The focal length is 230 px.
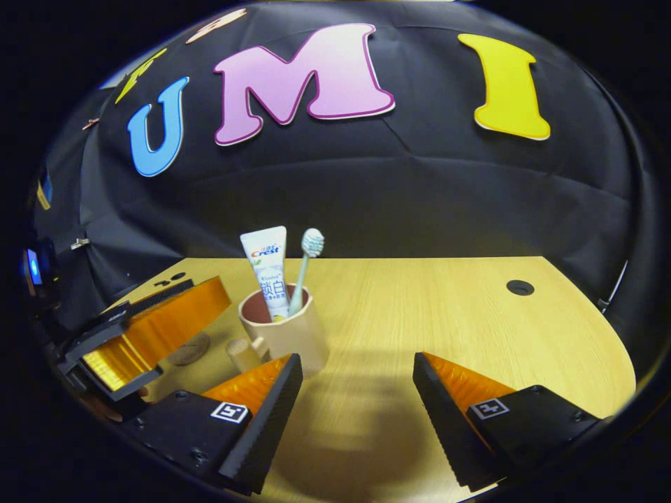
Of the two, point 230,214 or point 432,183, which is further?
point 230,214

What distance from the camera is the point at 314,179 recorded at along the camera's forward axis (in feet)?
1.356

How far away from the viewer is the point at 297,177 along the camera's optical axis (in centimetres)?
41.7

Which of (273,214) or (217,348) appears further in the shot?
(273,214)

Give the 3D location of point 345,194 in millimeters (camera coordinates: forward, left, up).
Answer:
(421, -18, 125)

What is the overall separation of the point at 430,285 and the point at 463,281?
6.2 centimetres

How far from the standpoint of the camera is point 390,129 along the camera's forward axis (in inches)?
12.87

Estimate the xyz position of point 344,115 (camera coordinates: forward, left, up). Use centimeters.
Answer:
(32.6, -1.0, 27.0)

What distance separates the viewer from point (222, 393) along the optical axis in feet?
0.268

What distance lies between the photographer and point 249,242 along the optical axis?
21.6 centimetres

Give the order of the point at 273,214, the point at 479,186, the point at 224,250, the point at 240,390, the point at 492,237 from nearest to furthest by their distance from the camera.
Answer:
the point at 240,390
the point at 479,186
the point at 492,237
the point at 273,214
the point at 224,250

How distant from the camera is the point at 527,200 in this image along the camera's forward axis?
0.318 meters

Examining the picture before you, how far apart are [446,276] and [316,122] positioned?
1.304ft

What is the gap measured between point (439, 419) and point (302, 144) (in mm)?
453

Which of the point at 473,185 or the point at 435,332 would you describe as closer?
the point at 435,332

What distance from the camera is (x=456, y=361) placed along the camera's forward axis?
187mm

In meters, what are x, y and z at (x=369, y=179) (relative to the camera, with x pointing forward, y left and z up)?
(0.391, -0.061, 0.150)

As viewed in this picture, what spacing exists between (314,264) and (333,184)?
0.688ft

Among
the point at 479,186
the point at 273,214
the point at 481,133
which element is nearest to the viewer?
the point at 481,133

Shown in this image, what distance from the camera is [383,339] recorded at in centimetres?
24.7

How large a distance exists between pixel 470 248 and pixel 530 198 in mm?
188

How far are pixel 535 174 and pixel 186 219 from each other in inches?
34.88

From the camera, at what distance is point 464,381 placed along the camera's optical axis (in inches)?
3.36
